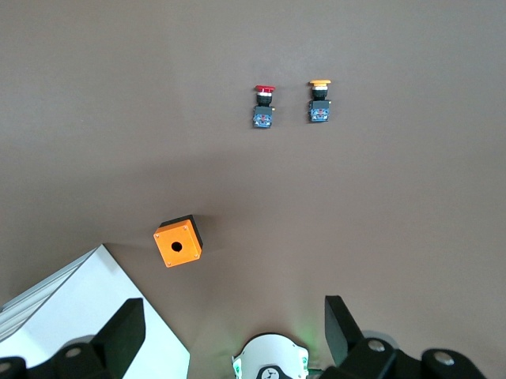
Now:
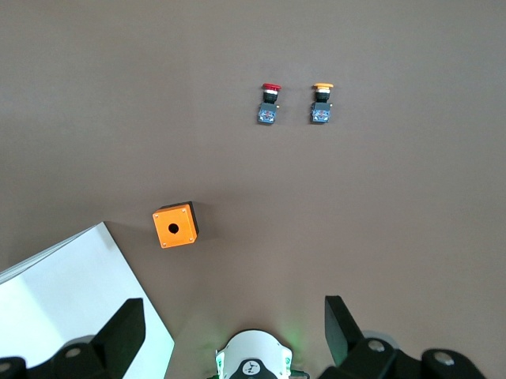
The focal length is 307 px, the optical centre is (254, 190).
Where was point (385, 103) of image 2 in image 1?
[386, 94]
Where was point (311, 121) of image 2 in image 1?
[309, 121]
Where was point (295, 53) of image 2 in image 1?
[287, 49]
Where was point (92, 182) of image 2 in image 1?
[85, 205]
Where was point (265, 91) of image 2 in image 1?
[258, 94]
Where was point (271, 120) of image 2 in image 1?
[267, 124]
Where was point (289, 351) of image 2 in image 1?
[305, 351]
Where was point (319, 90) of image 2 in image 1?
[315, 87]
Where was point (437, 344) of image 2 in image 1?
[450, 329]
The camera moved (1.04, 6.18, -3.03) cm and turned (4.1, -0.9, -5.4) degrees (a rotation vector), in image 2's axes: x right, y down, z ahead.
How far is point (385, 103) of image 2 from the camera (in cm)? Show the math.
Match in image 1: (386, 94)
Lens distortion: small
Without the rotation = (386, 94) rotated by (-4.1, 0.9, 5.4) degrees = (397, 130)
Parallax in y = 130 - 103 = 27 px
Pixels from centre = 130 - 190 = -60 px
Depth = (focal length * move down - pixels from centre * move ahead) / parallax = (307 * 6.18 - (-60) * (-3.03)) / 27 = (1897.26 - 181.8) / 27 = 1715.46 / 27 = 63.5 cm
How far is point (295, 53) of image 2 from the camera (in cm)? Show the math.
Match in image 1: (287, 49)
Lens distortion: small
Without the rotation = (287, 49) rotated by (-4.1, 0.9, 5.4) degrees = (303, 78)
Parallax in y = 78 - 53 = 25 px
Pixels from centre = 78 - 190 = -112 px
Depth = (focal length * move down - pixels from centre * move ahead) / parallax = (307 * 6.18 - (-112) * (-3.03)) / 25 = (1897.26 - 339.36) / 25 = 1557.9 / 25 = 62.3 cm
